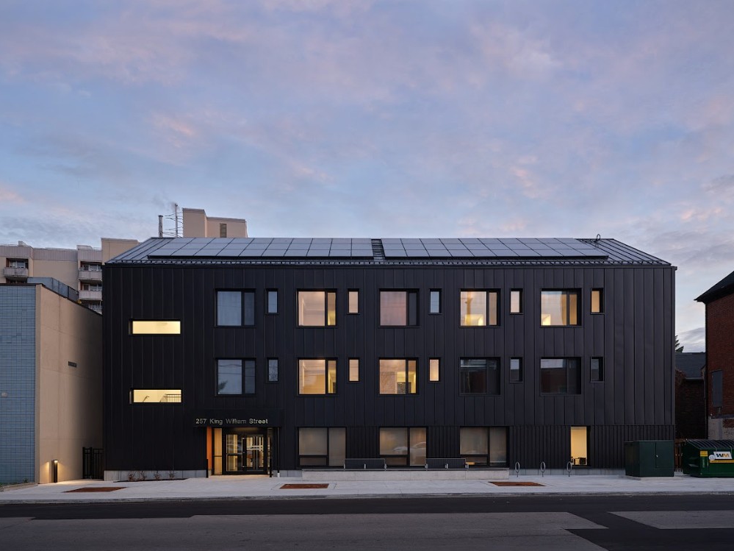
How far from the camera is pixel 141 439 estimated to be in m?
29.9

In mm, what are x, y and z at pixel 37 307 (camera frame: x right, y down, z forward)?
(-14907, 1463, 28179)

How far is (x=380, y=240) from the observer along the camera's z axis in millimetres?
38032

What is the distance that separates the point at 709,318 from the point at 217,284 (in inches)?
1264

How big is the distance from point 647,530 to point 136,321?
2409 centimetres

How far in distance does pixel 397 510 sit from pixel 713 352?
101ft

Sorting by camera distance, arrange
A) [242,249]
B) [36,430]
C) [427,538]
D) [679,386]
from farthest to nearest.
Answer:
[679,386]
[242,249]
[36,430]
[427,538]

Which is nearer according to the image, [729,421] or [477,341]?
[477,341]

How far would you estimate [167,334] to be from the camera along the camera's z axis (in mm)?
30651

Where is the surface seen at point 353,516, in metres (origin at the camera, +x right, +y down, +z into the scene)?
(-0.40, 6.95, 18.05)

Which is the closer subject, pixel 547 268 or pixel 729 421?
pixel 547 268

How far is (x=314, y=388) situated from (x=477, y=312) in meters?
9.04

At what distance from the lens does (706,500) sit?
70.1ft

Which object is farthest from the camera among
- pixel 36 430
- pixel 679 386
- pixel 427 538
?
pixel 679 386

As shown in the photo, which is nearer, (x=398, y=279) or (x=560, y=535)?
(x=560, y=535)

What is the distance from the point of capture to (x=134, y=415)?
98.7 ft

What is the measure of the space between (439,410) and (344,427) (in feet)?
15.7

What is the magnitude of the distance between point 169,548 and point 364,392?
17.4m

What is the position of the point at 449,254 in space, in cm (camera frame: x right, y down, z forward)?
(436, -109, 3303)

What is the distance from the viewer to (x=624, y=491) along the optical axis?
23364mm

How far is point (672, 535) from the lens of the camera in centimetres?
1523

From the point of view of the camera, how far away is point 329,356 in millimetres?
31014

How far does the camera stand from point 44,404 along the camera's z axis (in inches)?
1111
